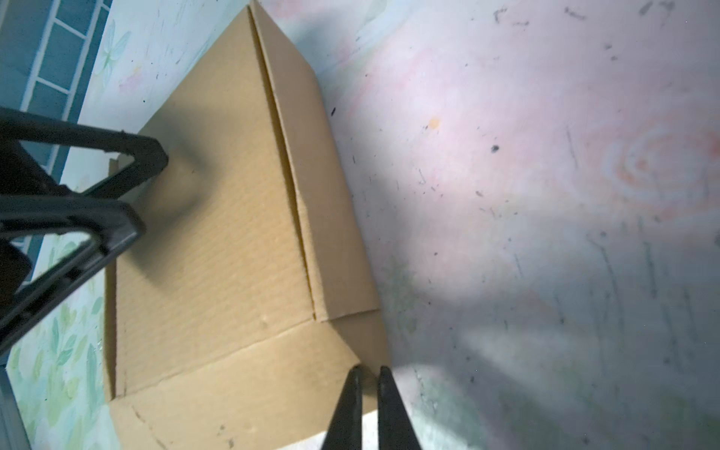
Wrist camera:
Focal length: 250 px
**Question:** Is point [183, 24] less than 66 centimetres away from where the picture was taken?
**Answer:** yep

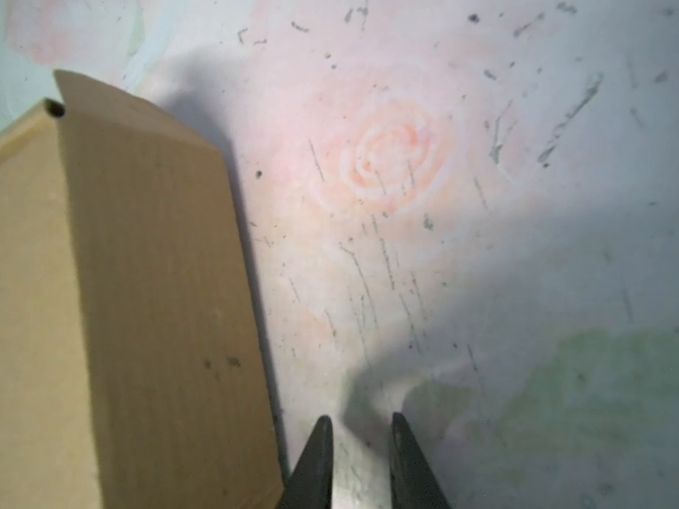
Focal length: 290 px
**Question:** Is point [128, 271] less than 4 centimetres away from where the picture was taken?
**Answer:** nope

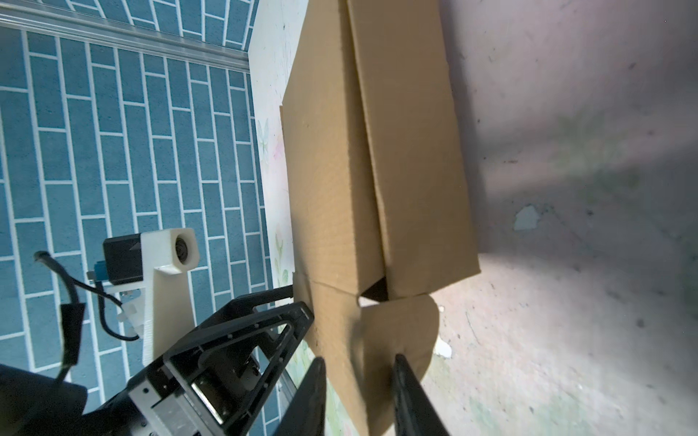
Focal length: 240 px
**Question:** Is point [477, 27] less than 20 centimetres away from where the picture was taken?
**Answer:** yep

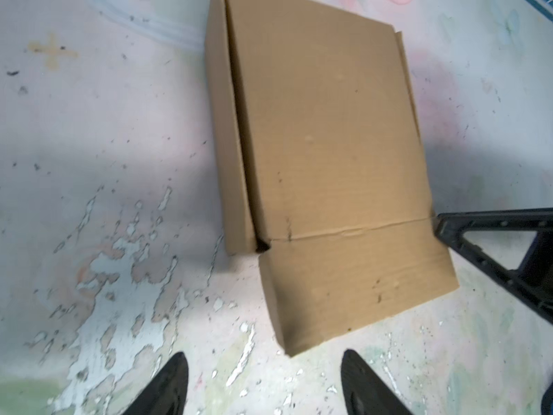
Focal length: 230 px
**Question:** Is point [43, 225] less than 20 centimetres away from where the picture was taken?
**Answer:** yep

